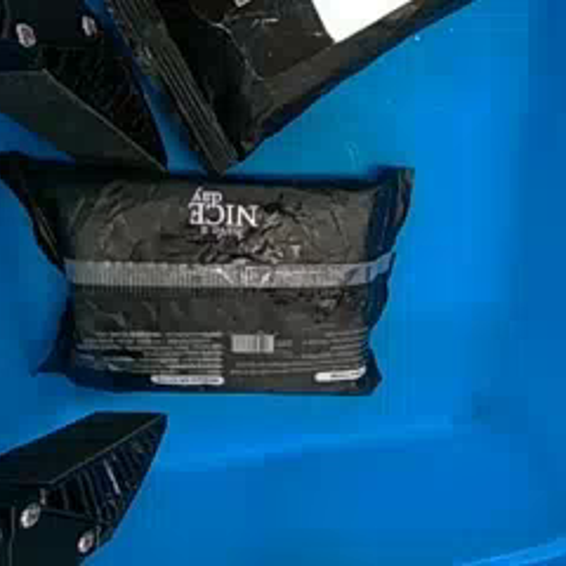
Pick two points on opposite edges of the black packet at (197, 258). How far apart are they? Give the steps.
True span ≈ 7.4 cm
Endpoints: (192, 391), (201, 181)
Span in pixels = √((201 − 192)² + (391 − 181)²) = 210 px
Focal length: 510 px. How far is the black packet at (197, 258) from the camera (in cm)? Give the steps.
Depth = focal length × true span / span in pixels = 510 × 7.4 / 210 = 18.0 cm
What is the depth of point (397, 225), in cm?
18.9
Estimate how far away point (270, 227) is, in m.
0.17
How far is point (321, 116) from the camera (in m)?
0.18
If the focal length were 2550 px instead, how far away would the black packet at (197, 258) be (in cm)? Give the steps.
Depth = focal length × true span / span in pixels = 2550 × 7.4 / 210 = 89.9 cm
